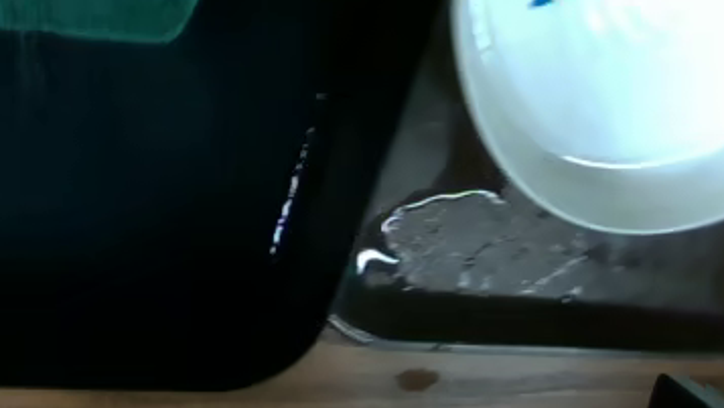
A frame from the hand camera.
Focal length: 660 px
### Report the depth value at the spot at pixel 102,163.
165 millimetres or so.

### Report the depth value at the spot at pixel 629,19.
198 millimetres or so.

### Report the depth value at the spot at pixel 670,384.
94 millimetres or so.

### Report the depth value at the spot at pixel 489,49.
186 millimetres or so.

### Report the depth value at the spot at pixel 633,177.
226 millimetres or so.

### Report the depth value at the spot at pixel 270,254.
197 millimetres or so.

